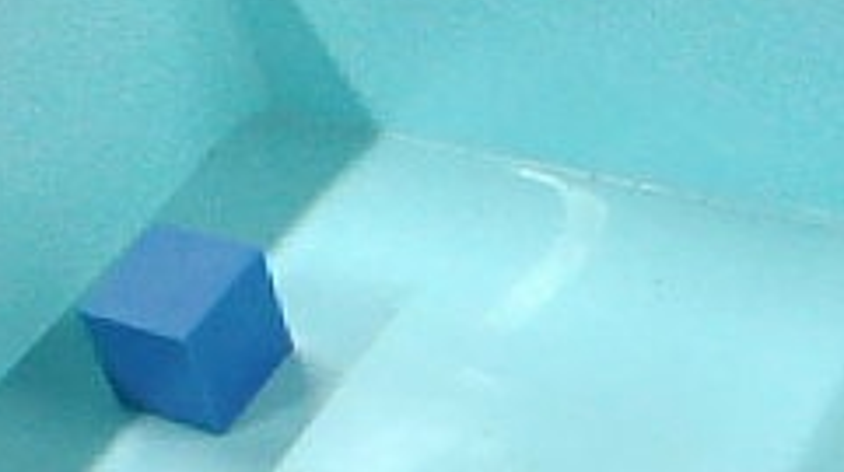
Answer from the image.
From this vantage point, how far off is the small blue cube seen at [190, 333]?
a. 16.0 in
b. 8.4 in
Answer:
a.
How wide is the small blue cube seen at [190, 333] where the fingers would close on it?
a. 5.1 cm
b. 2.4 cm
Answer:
a.
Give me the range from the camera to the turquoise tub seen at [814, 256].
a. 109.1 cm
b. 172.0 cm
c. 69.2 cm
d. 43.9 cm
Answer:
d.
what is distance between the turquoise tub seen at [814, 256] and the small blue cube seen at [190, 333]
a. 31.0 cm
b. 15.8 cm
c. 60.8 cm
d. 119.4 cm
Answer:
b.
